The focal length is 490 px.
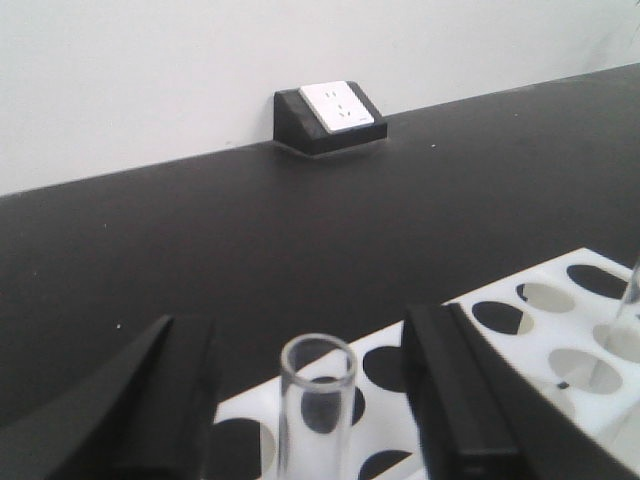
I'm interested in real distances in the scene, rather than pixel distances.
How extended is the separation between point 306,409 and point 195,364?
26 millimetres

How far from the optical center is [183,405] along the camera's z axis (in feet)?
0.272

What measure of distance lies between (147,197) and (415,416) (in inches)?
18.24

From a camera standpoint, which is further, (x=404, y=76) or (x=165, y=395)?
(x=404, y=76)

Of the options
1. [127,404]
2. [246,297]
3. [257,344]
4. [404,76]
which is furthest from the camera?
[404,76]

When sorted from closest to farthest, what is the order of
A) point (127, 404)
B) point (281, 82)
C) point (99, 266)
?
1. point (127, 404)
2. point (99, 266)
3. point (281, 82)

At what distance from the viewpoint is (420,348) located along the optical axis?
99mm

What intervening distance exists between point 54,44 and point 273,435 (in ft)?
1.559

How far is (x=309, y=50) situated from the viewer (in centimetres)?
68.8

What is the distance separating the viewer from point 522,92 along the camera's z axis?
1.019 metres

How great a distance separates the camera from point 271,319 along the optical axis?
13.62 inches

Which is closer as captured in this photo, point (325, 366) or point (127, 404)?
point (127, 404)

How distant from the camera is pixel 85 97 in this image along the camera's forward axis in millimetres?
527

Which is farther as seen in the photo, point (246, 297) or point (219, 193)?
point (219, 193)

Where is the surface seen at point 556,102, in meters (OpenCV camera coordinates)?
(0.469, -0.221, 0.941)

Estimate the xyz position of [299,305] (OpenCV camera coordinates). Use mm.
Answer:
(-6, 63, 362)

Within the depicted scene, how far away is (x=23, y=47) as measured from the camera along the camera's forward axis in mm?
475

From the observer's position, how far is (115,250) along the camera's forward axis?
423 mm

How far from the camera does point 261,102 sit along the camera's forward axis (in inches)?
26.42

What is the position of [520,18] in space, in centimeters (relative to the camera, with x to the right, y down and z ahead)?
(41.3, -39.1, 96.9)

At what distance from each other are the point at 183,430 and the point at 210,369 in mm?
25

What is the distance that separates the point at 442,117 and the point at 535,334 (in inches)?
27.05

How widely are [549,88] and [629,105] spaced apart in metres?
0.166
